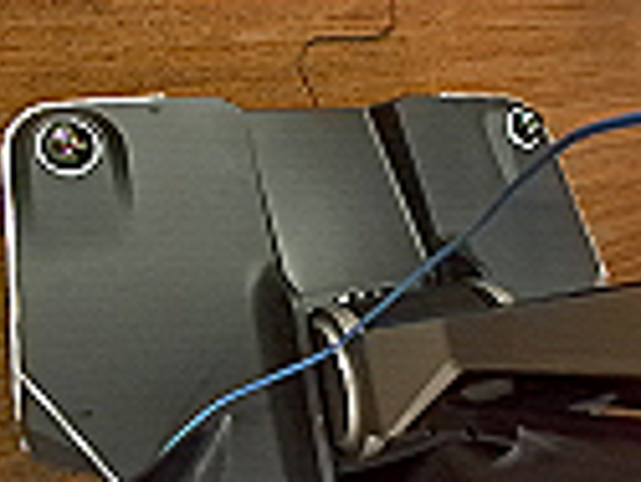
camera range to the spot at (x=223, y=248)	425 mm
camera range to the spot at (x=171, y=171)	433 mm
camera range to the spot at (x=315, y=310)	388 mm
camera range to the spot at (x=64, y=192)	394 mm
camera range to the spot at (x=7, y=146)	392 mm
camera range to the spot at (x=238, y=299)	414 mm
